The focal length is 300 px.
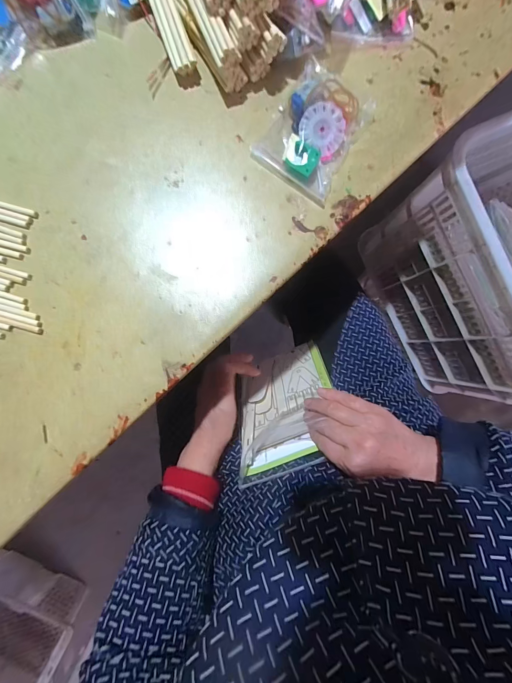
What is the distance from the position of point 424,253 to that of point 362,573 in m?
0.493

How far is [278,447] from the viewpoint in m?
0.382

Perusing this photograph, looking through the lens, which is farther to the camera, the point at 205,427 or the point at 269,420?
the point at 269,420

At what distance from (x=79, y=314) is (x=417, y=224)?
51.6 centimetres

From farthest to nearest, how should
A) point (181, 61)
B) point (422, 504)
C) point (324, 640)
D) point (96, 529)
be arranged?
point (96, 529), point (181, 61), point (422, 504), point (324, 640)

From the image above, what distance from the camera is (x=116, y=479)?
3.440ft

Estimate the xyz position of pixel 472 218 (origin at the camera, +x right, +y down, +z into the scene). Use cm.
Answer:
(28.6, -16.2, 40.2)

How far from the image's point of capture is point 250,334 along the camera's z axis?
36.73 inches

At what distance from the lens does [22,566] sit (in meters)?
0.850

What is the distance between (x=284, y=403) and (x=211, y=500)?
15.6 centimetres

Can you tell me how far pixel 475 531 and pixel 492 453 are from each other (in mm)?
126

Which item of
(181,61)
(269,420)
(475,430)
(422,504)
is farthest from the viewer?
(269,420)

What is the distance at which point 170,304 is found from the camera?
0.270 meters

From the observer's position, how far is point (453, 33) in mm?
295

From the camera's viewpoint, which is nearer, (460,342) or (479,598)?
(479,598)

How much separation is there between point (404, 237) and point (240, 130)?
0.396 meters

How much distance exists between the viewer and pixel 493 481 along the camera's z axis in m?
0.266

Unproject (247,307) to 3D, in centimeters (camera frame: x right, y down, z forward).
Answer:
(-0.8, -3.1, 27.4)

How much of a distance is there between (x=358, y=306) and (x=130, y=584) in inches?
17.63

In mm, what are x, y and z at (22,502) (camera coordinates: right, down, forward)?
(-196, 135, 255)

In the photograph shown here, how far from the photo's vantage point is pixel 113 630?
280mm

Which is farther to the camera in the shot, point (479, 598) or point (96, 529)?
point (96, 529)

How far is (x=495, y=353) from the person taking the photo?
477 mm
